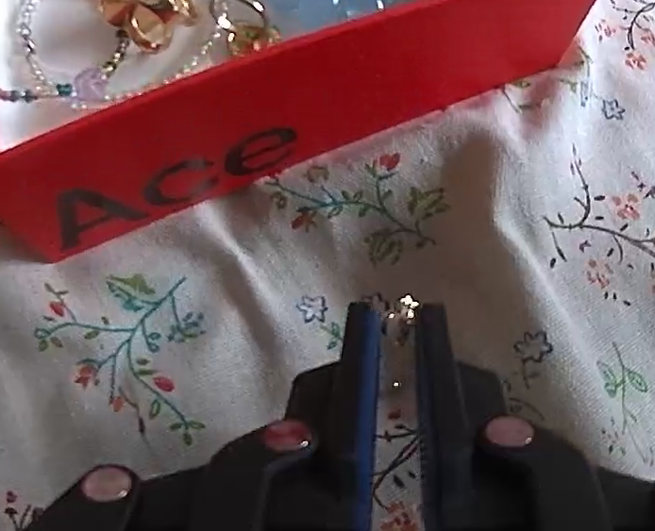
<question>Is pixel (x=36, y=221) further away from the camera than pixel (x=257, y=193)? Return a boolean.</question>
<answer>false</answer>
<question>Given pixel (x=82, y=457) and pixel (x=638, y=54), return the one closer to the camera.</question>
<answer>pixel (x=82, y=457)</answer>
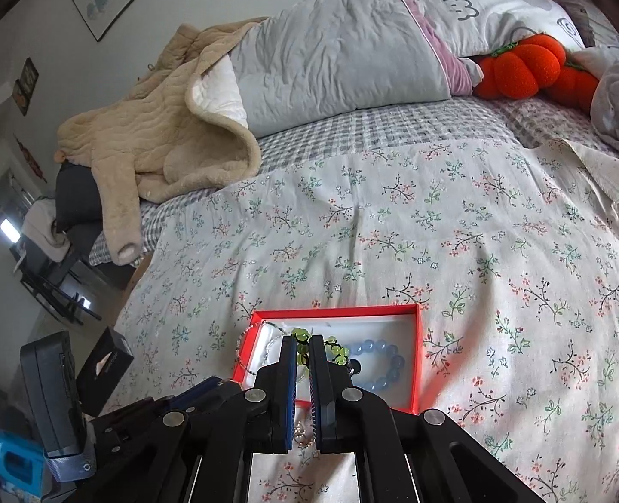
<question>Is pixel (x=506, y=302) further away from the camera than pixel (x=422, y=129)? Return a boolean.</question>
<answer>false</answer>
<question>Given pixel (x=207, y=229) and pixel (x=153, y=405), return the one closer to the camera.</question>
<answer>pixel (x=153, y=405)</answer>
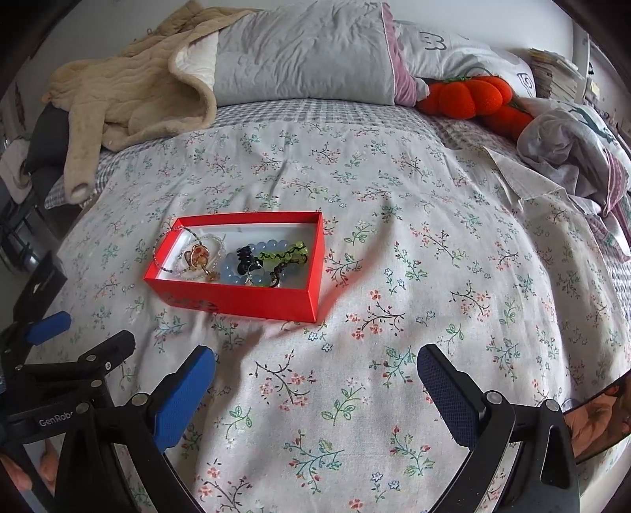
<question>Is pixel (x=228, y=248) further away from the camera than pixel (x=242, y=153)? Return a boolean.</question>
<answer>false</answer>
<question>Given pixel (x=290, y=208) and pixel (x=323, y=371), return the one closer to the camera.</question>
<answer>pixel (x=323, y=371)</answer>
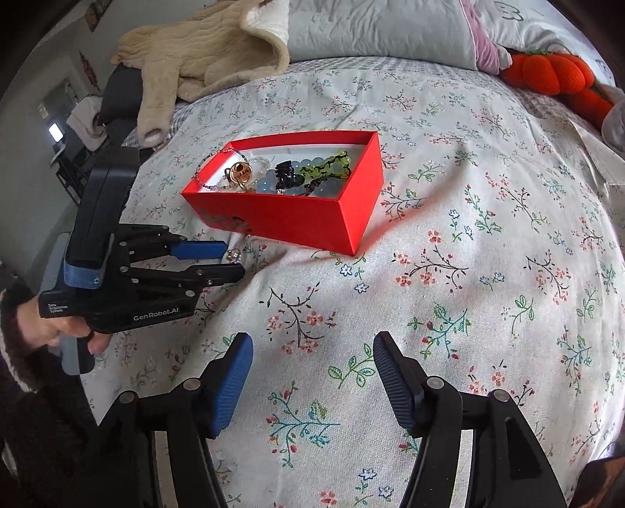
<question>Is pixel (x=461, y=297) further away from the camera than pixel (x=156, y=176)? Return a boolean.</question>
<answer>false</answer>
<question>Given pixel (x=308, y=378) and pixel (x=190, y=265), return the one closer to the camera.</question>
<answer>pixel (x=308, y=378)</answer>
